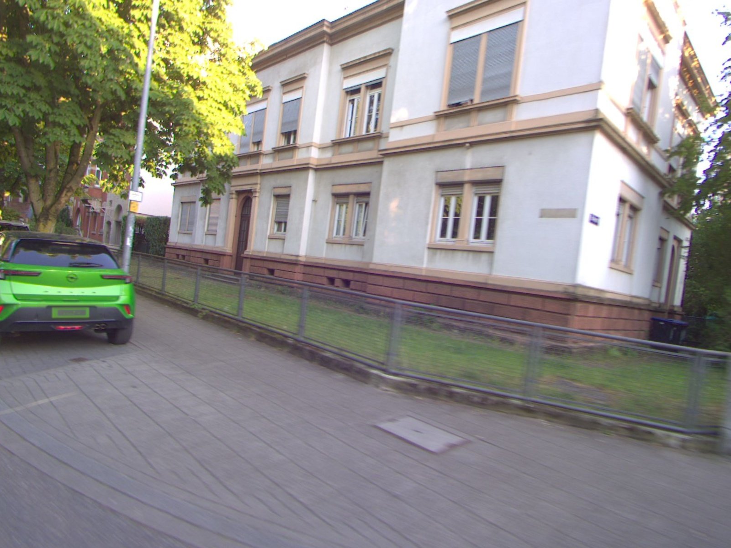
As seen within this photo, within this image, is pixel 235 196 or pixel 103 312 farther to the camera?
pixel 235 196

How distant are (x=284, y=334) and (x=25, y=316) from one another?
3.40m

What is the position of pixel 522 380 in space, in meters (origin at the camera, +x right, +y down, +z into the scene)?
(2.21, 1.44, 6.27)

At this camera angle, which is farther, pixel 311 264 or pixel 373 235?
pixel 311 264

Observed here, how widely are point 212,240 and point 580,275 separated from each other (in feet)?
58.3

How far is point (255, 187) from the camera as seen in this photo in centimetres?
1942

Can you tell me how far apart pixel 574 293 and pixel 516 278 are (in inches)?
53.7

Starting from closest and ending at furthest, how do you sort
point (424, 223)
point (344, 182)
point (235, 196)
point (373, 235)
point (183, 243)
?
point (424, 223)
point (373, 235)
point (344, 182)
point (235, 196)
point (183, 243)

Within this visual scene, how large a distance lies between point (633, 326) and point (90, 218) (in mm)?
42728

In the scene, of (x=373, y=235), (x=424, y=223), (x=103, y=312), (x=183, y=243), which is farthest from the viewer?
(x=183, y=243)

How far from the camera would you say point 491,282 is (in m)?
10.6

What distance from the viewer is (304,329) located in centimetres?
720

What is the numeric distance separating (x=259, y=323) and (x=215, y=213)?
49.9 feet

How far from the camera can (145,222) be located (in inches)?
1133

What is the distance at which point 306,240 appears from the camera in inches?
673

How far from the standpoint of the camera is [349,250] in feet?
50.9

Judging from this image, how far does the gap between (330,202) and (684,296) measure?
1698 centimetres

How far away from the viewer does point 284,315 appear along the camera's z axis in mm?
9780

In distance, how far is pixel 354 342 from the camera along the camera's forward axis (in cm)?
763

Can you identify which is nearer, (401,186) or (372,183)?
(401,186)

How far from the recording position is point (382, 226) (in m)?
13.6

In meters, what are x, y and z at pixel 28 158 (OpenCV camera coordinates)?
(-8.40, -2.76, 11.49)

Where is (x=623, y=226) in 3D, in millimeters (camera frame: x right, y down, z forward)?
(6540, -1158, 11312)
